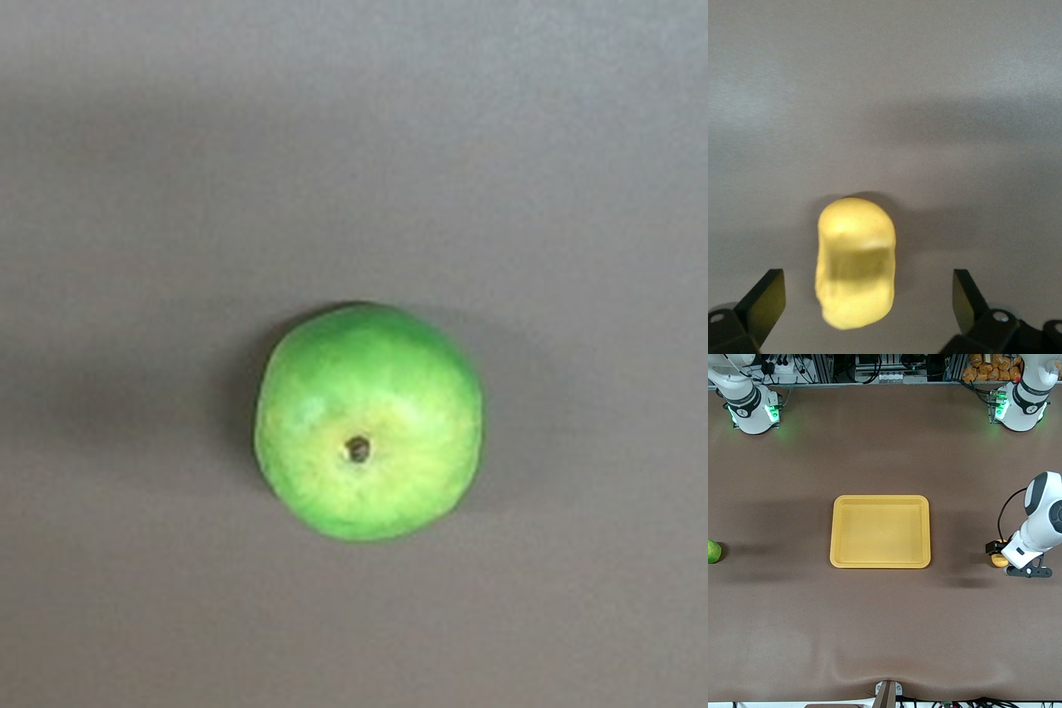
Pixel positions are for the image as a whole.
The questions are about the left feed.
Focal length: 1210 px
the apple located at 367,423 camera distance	38.2 cm
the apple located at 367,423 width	7.5 cm
